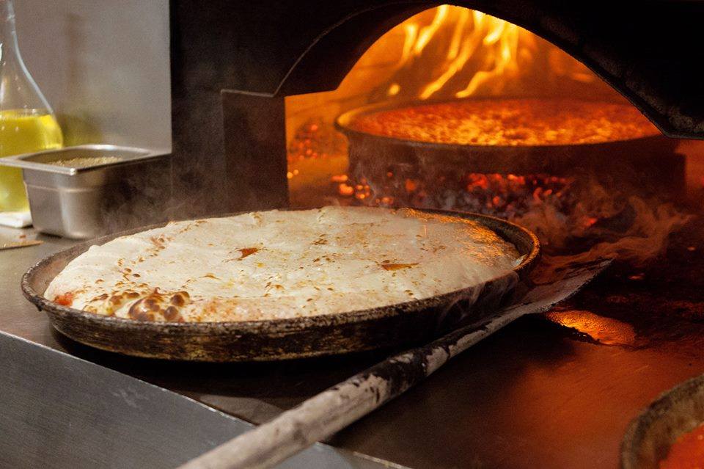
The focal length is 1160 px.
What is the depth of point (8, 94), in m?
1.357
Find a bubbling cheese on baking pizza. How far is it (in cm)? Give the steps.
Location: (283, 266)
Edges: (48, 288), (514, 247)
Apparent size = √((514 − 48)² + (288 − 247)²) = 468 px
Actual size ≈ 39.2 cm
Depth = focal length × actual size / apparent size = 1160 × 39.2 / 468 = 97.2 cm
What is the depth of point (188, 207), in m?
1.311
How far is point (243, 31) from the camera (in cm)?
121.2
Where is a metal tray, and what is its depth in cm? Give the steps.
Location: (282, 332)
Edges: (59, 328), (510, 295)
Apparent size = √((510 − 59)² + (328 − 295)²) = 452 px
Actual size ≈ 34.0 cm
Depth = focal length × actual size / apparent size = 1160 × 34.0 / 452 = 87.3 cm
